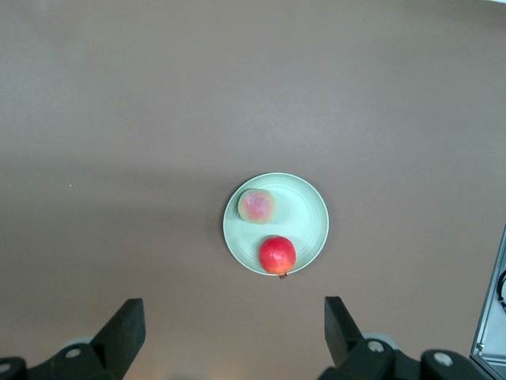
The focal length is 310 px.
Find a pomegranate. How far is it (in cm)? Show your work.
Location: (277, 252)
Opposite edges: (259, 247), (294, 263)
Size in the image = sqrt((294 - 259)**2 + (263 - 247)**2) = 38 px
Real size ~ 7.7 cm
Distance = focal length * real size / size in the image = 310 * 7.7 / 38 = 62.8 cm
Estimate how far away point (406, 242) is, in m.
0.69
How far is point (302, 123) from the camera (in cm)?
64.4
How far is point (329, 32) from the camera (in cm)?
62.0
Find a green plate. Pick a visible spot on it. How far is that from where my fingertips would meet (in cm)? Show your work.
Where the fingertips would meet: pixel (234, 302), depth ~ 16.4 cm
Green plate: pixel (301, 219), depth ~ 66.8 cm
Ahead = object depth - fingertip depth = 66.8 - 16.4 = 50.4 cm
Right of the fingertips ~ 11.2 cm
Down from the fingertips ~ 0.2 cm
Distance = sqrt(ahead**2 + right**2 + down**2) = sqrt(50.4**2 + 11.2**2 + 0.2**2) = 51.6 cm
